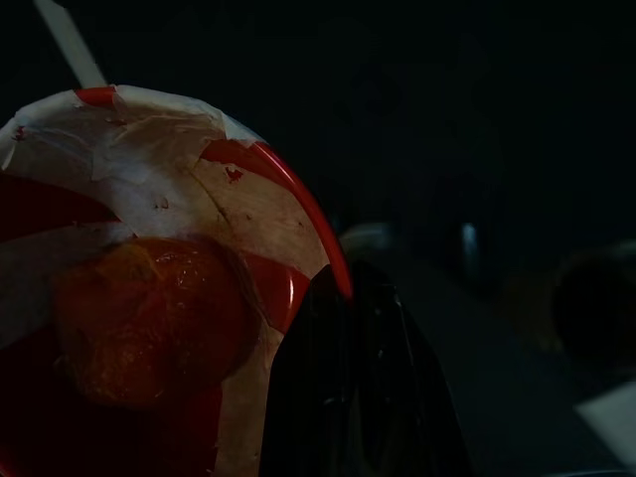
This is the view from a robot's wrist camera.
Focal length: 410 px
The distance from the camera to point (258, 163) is 106 mm.
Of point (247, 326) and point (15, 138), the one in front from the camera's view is point (15, 138).
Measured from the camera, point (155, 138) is 104 mm away.
